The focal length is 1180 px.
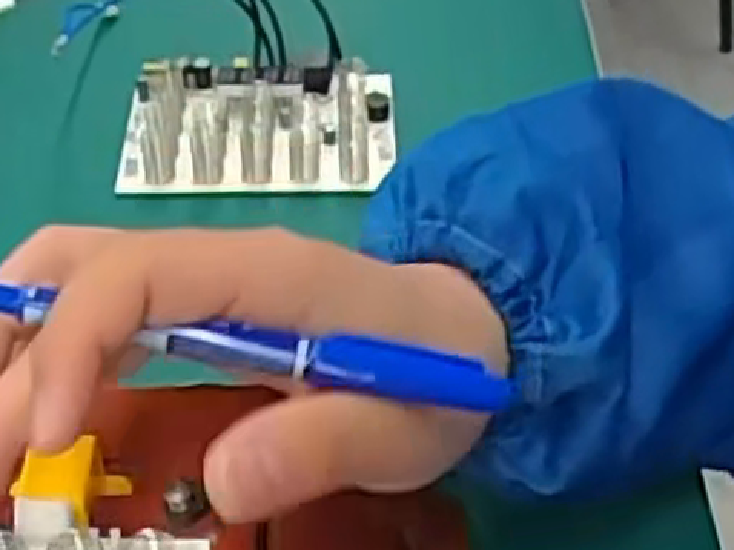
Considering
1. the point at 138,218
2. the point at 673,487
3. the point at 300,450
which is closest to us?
the point at 300,450

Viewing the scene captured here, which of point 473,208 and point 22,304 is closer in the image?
point 22,304

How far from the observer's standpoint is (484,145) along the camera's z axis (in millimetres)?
354

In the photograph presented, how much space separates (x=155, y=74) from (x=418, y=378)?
1.113 feet

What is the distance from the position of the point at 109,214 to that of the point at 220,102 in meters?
0.08

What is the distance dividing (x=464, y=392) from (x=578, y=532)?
12.4 centimetres

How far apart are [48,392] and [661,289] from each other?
19.5cm

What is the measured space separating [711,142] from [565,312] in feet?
0.40

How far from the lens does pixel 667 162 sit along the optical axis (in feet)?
1.30

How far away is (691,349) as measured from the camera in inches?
14.17

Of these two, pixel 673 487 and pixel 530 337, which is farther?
pixel 673 487

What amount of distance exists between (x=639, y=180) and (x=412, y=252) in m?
0.08

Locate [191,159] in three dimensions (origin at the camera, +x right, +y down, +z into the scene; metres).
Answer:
(-0.081, -0.053, 0.538)

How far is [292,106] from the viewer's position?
563 millimetres

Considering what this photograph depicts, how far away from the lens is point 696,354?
1.187 ft

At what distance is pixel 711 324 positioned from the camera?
36.4 cm

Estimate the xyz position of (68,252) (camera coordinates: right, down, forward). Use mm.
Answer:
(-77, -6, 300)

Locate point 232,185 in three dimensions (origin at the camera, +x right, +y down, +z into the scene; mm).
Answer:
(-61, -41, 530)

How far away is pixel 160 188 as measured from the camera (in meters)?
0.53

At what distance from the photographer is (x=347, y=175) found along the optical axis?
534mm

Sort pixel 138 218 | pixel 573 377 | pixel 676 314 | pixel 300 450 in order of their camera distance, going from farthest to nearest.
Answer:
1. pixel 138 218
2. pixel 676 314
3. pixel 573 377
4. pixel 300 450

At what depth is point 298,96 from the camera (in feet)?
1.84

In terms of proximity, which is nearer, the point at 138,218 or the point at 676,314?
the point at 676,314
